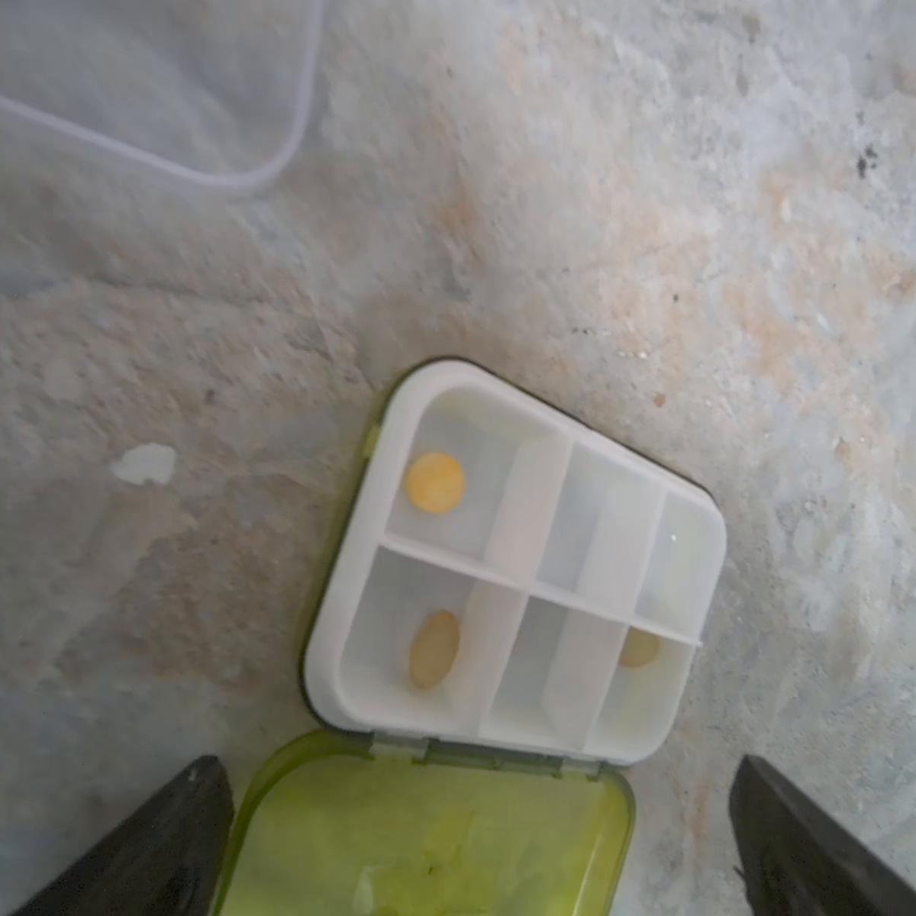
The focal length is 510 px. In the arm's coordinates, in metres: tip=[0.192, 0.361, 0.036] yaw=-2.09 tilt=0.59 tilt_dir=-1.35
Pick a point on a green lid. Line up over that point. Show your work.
Green lid: at (427, 833)
Spot straight below the gripper: (437, 729)
Offset right in the image ≈ 0.000 m
Offset up in the image ≈ -0.026 m
Image right, in the arm's axes = (cos(yaw), sin(yaw)) = (cos(-2.09), sin(-2.09)) = (-0.496, -0.868)
Image up, in the arm's axes = (-sin(yaw), cos(yaw)) = (0.868, -0.496)
Move = offset right · image right + offset up · image up = 0.000 · (-0.496, -0.868) + (-0.026) · (0.868, -0.496) = (-0.023, 0.013) m
New position = tip + move = (0.192, 0.361) + (-0.023, 0.013) = (0.169, 0.374) m
Length of the move = √((-0.023)² + 0.013²) = 0.026 m
Lined up before moving (within 0.02 m)? 0.026 ≥ 0.02, so no
